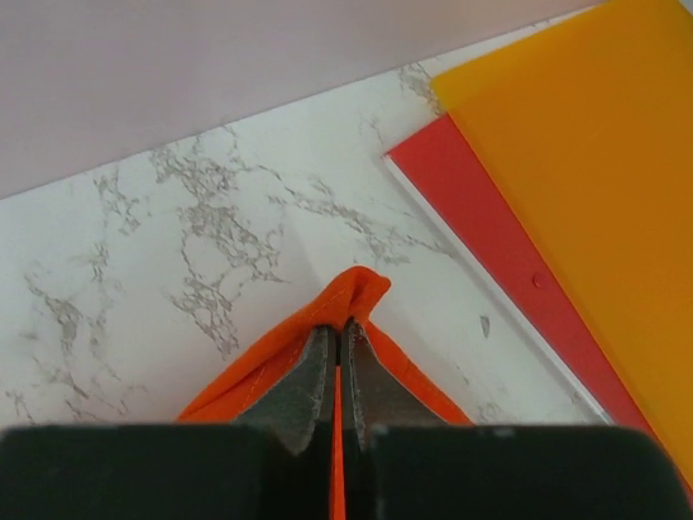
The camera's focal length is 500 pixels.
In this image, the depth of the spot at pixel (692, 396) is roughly two hundred sixty-three millimetres.
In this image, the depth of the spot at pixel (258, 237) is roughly two hundred ninety-five millimetres.
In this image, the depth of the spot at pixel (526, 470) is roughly thirty-two millimetres.
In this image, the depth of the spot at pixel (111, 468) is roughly thirty-two millimetres.
